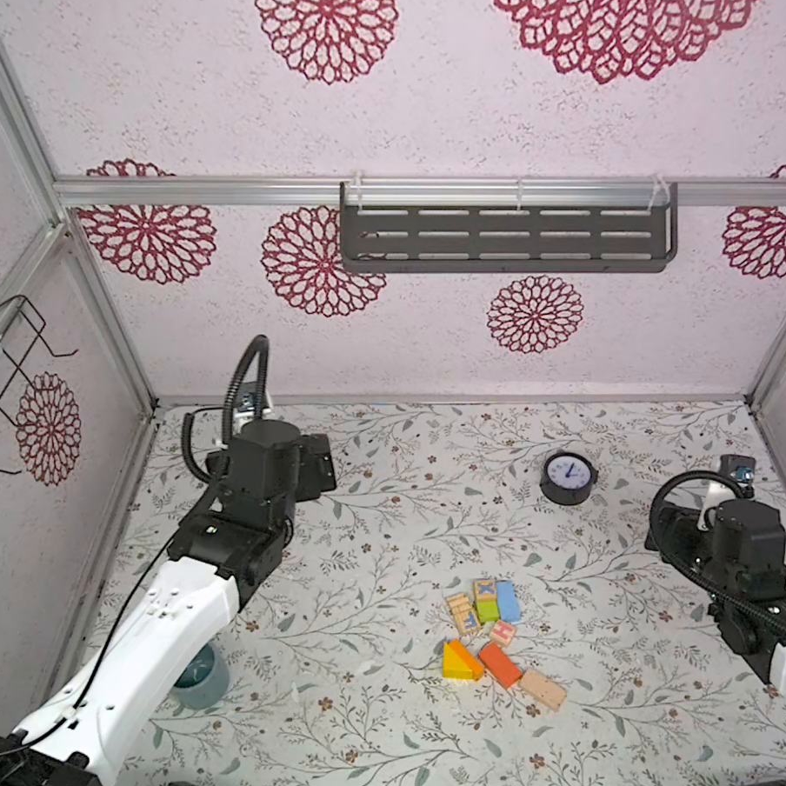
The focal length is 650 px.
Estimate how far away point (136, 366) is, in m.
1.20
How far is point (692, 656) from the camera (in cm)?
91.8
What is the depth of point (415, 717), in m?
0.86
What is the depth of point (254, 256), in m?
1.04
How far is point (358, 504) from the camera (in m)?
1.09
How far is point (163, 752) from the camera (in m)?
0.84
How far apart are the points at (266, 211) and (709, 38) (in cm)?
64.3
